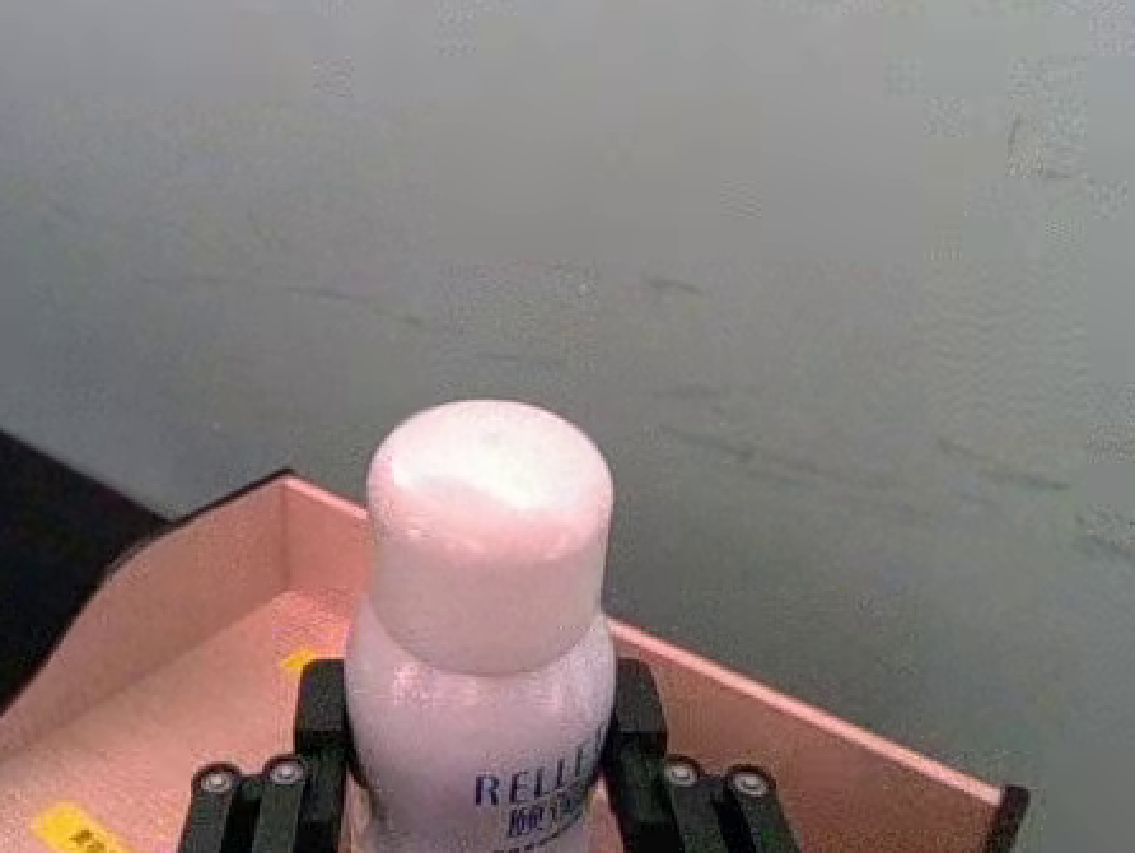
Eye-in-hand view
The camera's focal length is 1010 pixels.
* **the lid span across:** 3.0 centimeters.
